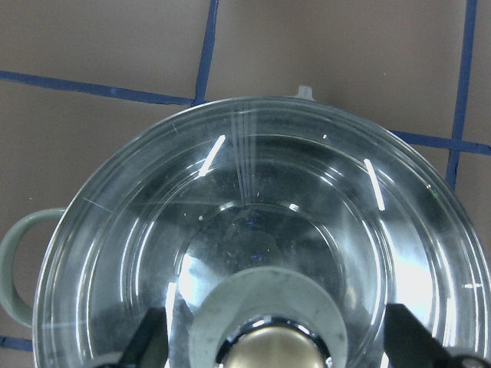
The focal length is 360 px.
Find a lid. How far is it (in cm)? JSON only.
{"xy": [235, 185], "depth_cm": 21.8}
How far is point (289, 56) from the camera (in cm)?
33.1
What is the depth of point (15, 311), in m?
0.195
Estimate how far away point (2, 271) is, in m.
0.196
